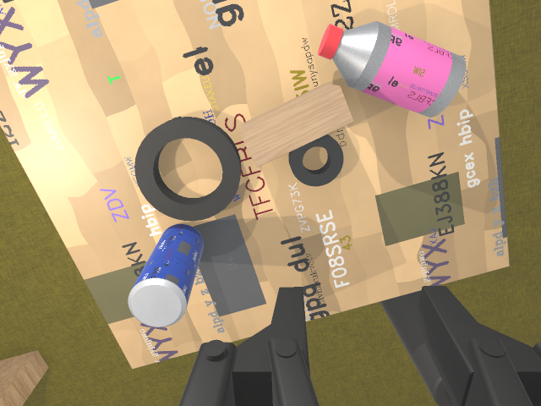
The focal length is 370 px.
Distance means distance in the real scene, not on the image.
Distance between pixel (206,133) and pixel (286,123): 9.8 cm
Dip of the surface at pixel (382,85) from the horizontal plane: 42 deg
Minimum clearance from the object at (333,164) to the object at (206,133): 5.6 cm
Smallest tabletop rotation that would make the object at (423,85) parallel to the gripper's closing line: 21 deg
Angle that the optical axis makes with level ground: 70 deg
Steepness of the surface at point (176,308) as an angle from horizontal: 1 deg
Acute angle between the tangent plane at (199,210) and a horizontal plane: 0 deg
